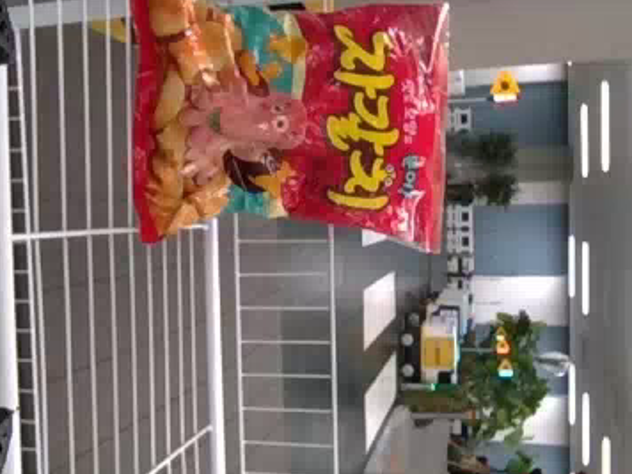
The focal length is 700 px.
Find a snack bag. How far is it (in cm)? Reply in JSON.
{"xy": [297, 116], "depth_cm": 44.0}
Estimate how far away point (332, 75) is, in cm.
45.1
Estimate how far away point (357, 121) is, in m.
0.453
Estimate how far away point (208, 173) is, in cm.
45.2
